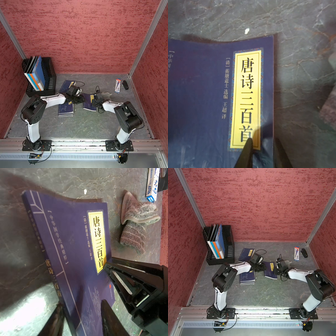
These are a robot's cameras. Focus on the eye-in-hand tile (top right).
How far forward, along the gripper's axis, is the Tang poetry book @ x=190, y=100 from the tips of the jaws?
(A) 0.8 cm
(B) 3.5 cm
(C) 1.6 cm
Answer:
(B) 3.5 cm
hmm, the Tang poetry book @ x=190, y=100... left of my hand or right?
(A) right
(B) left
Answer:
(B) left
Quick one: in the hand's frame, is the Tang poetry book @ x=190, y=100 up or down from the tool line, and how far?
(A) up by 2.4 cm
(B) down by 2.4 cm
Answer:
(A) up by 2.4 cm
